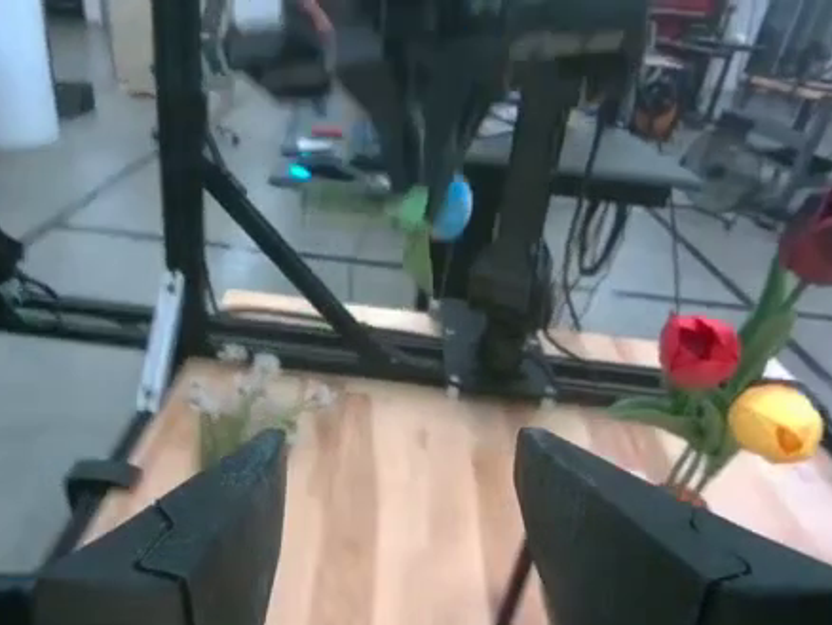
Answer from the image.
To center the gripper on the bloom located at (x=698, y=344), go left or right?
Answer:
Right, I think.
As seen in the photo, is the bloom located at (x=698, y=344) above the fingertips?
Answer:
Yes.
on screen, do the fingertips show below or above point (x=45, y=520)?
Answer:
The fingertips appear above point (x=45, y=520) in the picture.
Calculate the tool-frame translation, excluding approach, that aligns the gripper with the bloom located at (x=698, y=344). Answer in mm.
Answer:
Shift 145 mm to the right and 39 mm down.
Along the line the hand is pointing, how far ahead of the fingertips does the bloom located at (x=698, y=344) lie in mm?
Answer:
156 mm.
